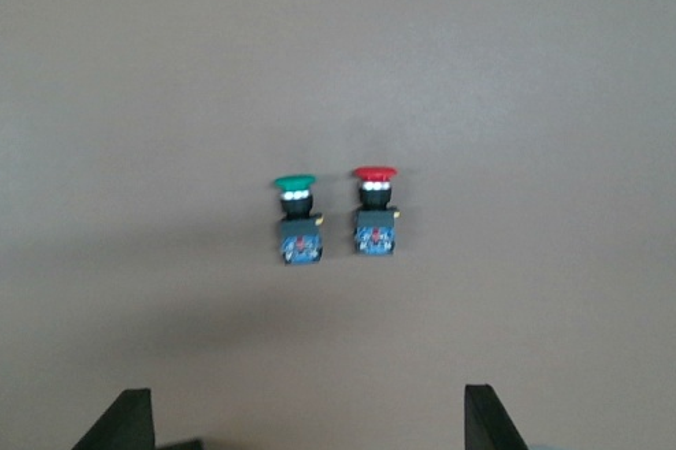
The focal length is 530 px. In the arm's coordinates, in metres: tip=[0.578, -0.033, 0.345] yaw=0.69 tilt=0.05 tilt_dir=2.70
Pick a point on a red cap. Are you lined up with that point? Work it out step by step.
Red cap: pixel (372, 174)
Spot straight below the gripper: (336, 240)
Error right in the picture ~ 0.033 m
Error up in the picture ~ 0.062 m
Picture right, in the arm's axes = (cos(yaw), sin(yaw)) = (cos(0.69), sin(0.69)) = (0.771, 0.637)
Picture up, in the arm's axes = (-sin(yaw), cos(yaw)) = (-0.637, 0.771)
Move = error right * picture right + error up * picture up = 0.033 * (0.771, 0.637) + 0.062 * (-0.637, 0.771) = (-0.014, 0.069) m
Target = tip + move = (0.578, -0.033) + (-0.014, 0.069) = (0.564, 0.036) m
Distance to move = sqrt((-0.014)**2 + 0.069**2) = 0.070 m
Lined up (within 0.02 m)? 0.070 >= 0.02, so no
